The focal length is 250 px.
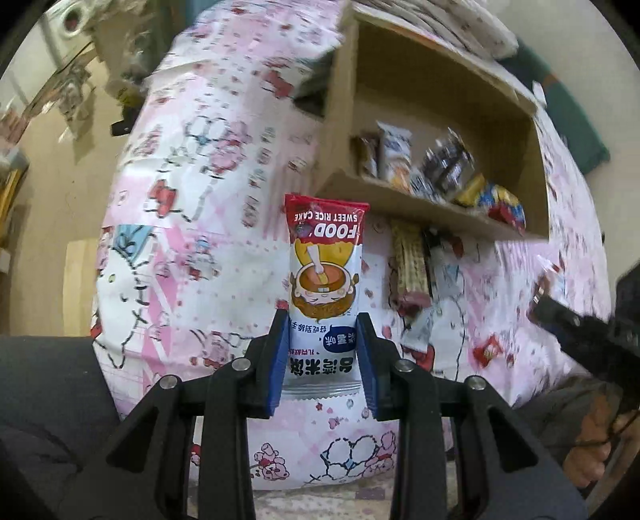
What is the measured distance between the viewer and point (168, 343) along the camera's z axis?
0.554 feet

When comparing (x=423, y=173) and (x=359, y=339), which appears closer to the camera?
(x=359, y=339)

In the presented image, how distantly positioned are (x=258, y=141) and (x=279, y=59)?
0.608ft

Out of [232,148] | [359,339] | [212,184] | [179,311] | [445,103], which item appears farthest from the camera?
[445,103]

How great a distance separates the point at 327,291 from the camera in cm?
11.3

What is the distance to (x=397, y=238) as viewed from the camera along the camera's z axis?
9.78 inches

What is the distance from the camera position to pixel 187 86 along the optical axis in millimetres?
248

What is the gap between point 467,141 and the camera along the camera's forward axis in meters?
0.294

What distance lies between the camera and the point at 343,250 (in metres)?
0.116

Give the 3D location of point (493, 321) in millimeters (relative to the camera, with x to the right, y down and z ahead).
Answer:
(224, 84, 256)

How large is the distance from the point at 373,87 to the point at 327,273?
276mm

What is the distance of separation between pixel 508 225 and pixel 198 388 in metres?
0.265

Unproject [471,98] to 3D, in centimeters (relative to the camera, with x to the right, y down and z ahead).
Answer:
(19.5, -20.7, 22.9)

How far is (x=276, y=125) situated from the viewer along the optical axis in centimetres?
25.7

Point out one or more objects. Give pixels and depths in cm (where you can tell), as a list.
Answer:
- box (423, 208)
- sweet rice cake packet (324, 263): 11.4 cm
- checked biscuit packet (410, 263): 23.1 cm

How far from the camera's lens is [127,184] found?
202mm

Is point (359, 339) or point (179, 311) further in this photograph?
point (179, 311)

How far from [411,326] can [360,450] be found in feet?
0.436
